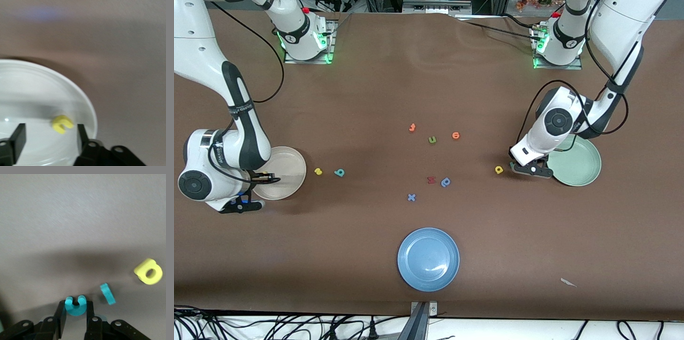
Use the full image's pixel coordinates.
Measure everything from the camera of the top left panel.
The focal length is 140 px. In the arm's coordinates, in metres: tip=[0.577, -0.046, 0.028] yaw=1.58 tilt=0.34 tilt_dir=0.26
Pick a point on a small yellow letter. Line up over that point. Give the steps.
Small yellow letter: pixel (62, 124)
Going straight down, the gripper lands at: (51, 115)
Gap right in the image ~ 0.016 m
Gap up in the image ~ -0.016 m
Image right, in the arm's axes = (cos(yaw), sin(yaw)) = (cos(1.58), sin(1.58)) = (-0.009, 1.000)
Image up, in the arm's axes = (-sin(yaw), cos(yaw)) = (-1.000, -0.009)
Move = gap right * image right + gap up * image up = 0.016 * (-0.009, 1.000) + (-0.016) * (-1.000, -0.009) = (0.016, 0.016) m
Goal = tip + move = (0.577, -0.046) + (0.016, 0.016) = (0.593, -0.030) m
Distance to move = sqrt(0.016**2 + 0.016**2) = 0.023 m
Lined up already (within 0.02 m)? 0.023 >= 0.02, so no
